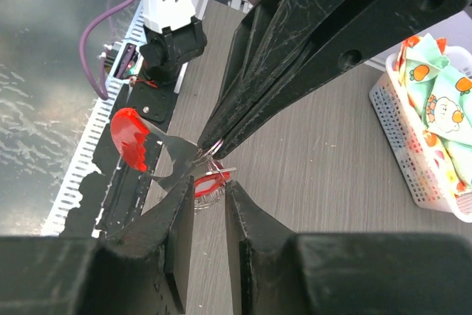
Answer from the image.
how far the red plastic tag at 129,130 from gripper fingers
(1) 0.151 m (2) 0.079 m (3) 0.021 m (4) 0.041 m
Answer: (2) 0.079 m
